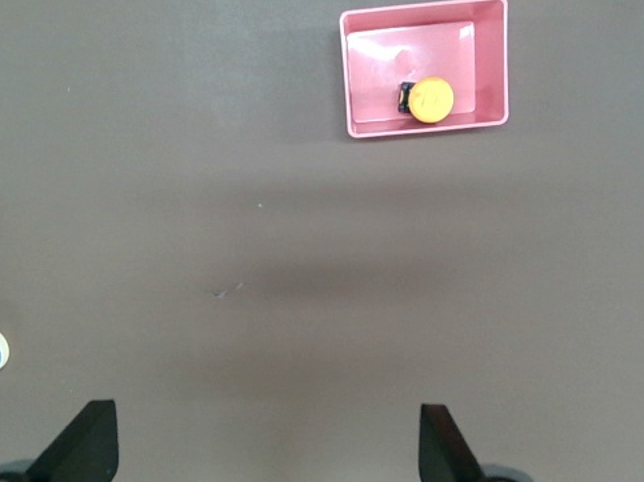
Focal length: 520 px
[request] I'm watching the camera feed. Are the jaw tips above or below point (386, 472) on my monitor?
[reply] Above.
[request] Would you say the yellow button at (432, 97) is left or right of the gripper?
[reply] Right.
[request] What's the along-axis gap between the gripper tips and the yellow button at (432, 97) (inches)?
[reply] Around 11.8 in.
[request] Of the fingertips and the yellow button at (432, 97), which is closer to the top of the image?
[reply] The yellow button at (432, 97).
